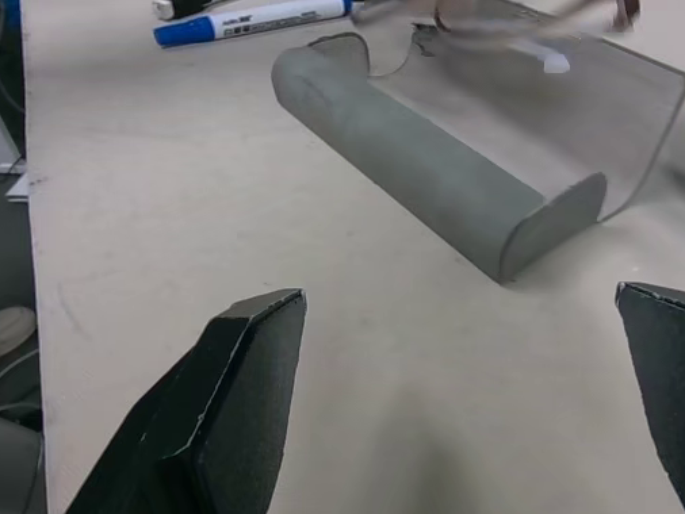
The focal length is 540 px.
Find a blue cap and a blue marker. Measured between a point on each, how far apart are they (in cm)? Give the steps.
Blue cap: at (195, 31), depth ≈ 29.8 cm
Blue marker: at (294, 12), depth ≈ 33.3 cm
Difference across the image ≈ 5.5 cm
Depth difference = 33.3 - 29.8 = 3.5 cm
Straight-line distance = √(difference across the image² + depth difference²) = √(5.5² + 3.5²) = 6.5 cm
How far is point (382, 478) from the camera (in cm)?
13.0
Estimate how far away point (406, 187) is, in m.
0.198
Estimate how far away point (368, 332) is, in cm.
16.4
